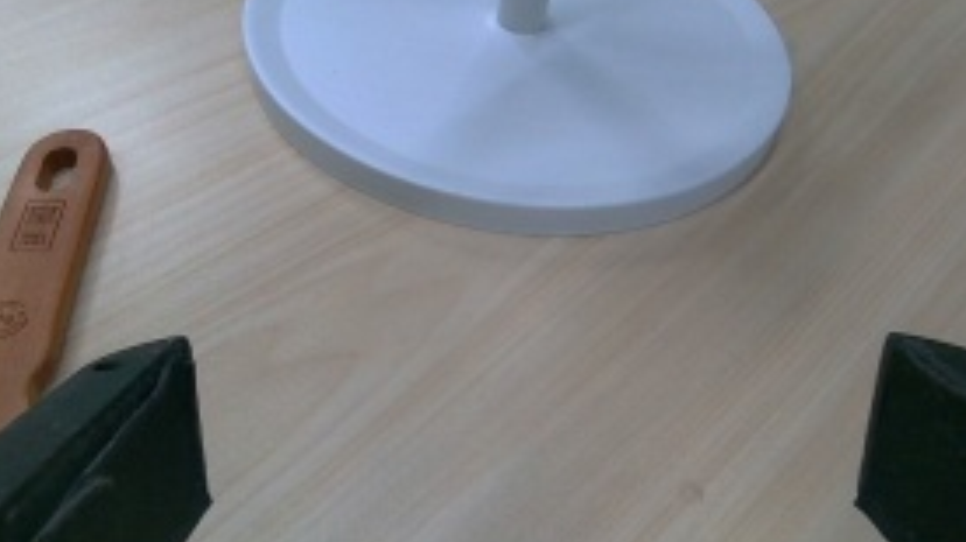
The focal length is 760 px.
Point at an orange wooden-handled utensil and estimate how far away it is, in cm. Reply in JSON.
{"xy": [8, 340], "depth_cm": 18.9}
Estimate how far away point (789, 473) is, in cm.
19.4
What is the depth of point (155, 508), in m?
0.084
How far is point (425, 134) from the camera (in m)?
0.248
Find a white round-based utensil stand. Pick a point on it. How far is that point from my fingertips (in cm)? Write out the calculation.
Where the fingertips would meet: at (523, 371), depth ≈ 11.4 cm
White round-based utensil stand: at (526, 85), depth ≈ 26.8 cm
Forward = object depth − fingertip depth = 26.8 − 11.4 = 15.4 cm
Right of the fingertips ≈ 1.4 cm
Down from the fingertips ≈ -9.1 cm
Straight-line distance = √(forward² + right² + down²) = √(15.4² + 1.4² + (-9.1)²) = 17.9 cm
